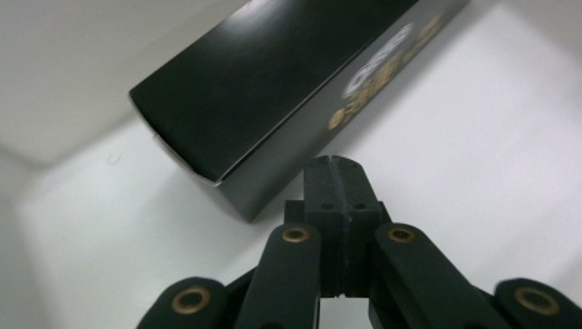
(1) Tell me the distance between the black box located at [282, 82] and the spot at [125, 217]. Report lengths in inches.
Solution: 4.0
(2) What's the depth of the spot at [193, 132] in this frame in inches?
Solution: 4.0
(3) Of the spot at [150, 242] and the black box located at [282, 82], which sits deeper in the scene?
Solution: spot at [150, 242]
